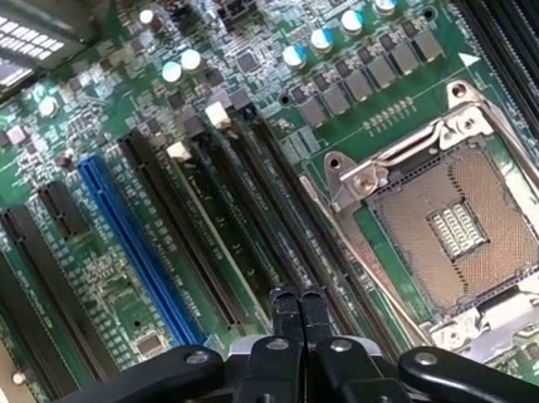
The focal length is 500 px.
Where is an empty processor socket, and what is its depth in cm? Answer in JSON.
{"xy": [461, 227], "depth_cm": 19.6}
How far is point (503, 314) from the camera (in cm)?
19.0
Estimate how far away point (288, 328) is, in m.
0.129
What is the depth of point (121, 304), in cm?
21.2
